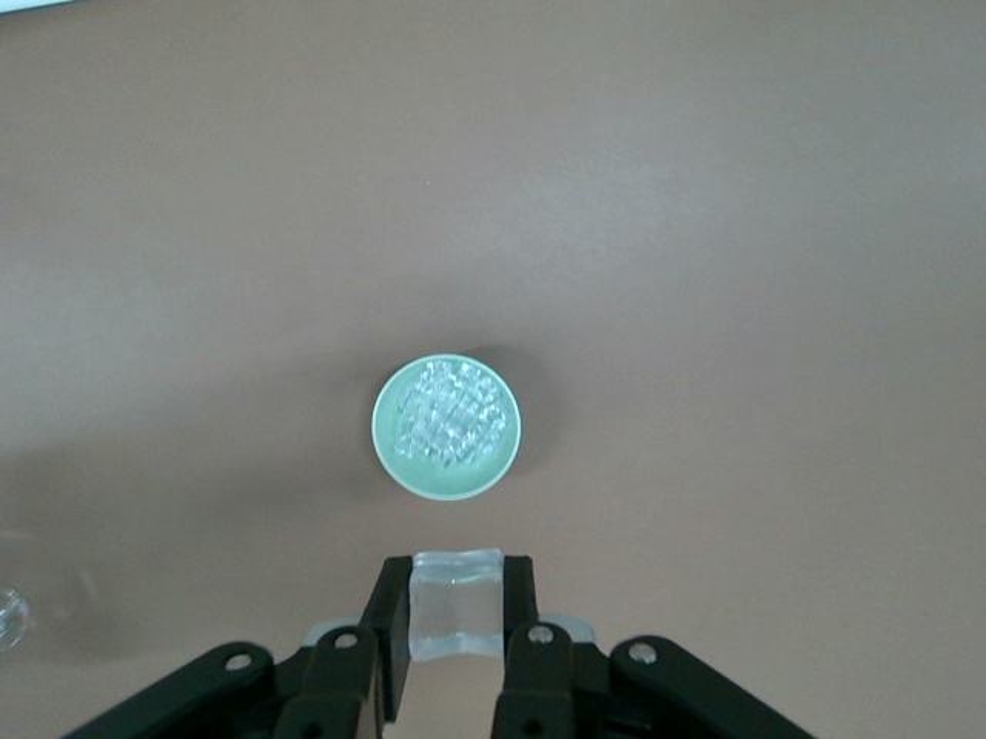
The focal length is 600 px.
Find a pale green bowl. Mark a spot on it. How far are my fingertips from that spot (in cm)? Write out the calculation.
Where the fingertips would meet: pixel (457, 588), depth ≈ 16.4 cm
Pale green bowl: pixel (382, 427), depth ≈ 55.2 cm
Forward = object depth − fingertip depth = 55.2 − 16.4 = 38.8 cm
Right of the fingertips ≈ -9.4 cm
Down from the fingertips ≈ -0.9 cm
Distance = √(forward² + right² + down²) = √(38.8² + (-9.4)² + (-0.9)²) = 39.9 cm
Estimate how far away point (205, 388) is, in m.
0.589
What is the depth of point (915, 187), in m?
0.555
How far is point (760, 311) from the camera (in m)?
0.574
